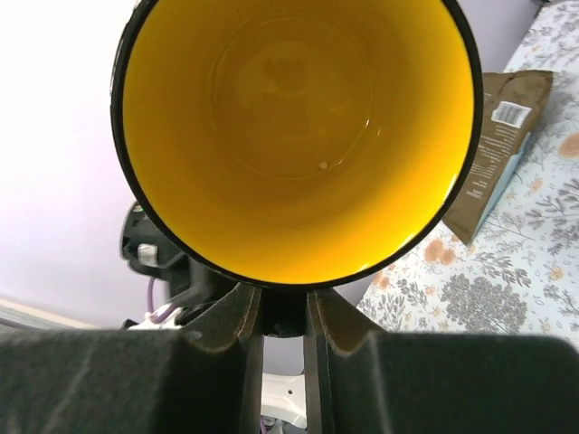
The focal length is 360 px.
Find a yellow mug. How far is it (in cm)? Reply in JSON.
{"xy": [296, 136], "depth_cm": 14.9}
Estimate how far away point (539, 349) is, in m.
0.03
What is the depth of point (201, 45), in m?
0.12
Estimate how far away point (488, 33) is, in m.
0.71
